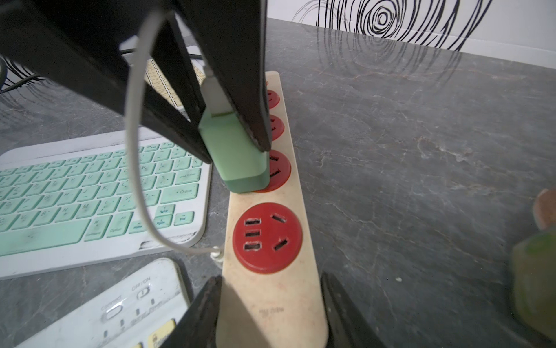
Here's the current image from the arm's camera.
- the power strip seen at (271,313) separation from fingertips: 1.6 centimetres
